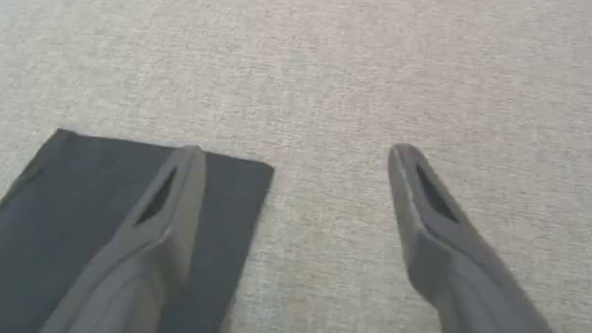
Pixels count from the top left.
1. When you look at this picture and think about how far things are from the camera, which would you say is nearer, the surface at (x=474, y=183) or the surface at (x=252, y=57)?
I'd say the surface at (x=474, y=183).
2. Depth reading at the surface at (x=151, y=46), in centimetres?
Somewhere near 25.7 centimeters.
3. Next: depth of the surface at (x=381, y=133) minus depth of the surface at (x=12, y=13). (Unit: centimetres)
Around -5.5 centimeters, I think.
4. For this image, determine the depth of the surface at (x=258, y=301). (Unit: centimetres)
That's 18.9 centimeters.
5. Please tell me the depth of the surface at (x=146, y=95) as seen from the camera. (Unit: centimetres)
Maybe 23.7 centimeters.
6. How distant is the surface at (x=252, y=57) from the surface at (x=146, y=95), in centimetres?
That's roughly 5.8 centimeters.
